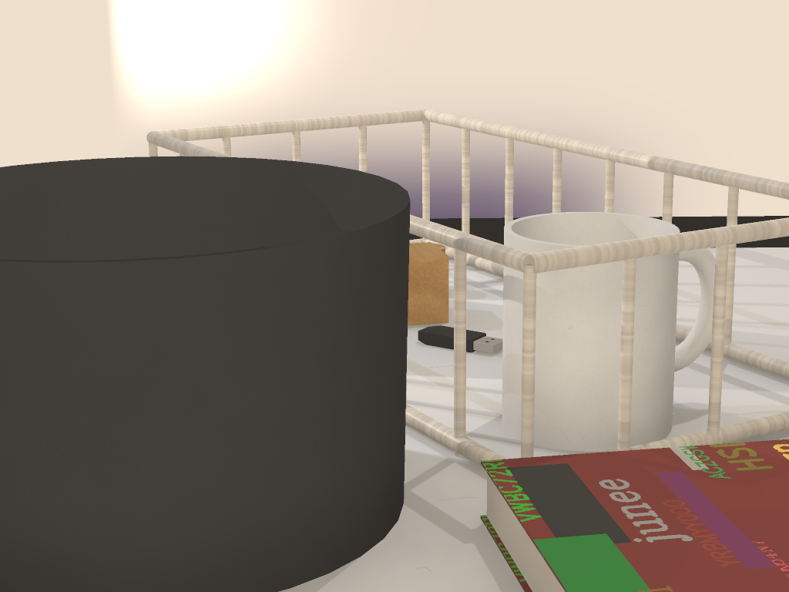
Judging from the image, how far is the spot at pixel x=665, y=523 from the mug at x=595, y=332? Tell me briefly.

It's about 5.1 inches.

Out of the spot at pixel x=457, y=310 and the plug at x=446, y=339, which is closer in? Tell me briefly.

That's the spot at pixel x=457, y=310.

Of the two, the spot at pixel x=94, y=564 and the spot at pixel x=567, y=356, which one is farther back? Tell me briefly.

The spot at pixel x=567, y=356, by depth.

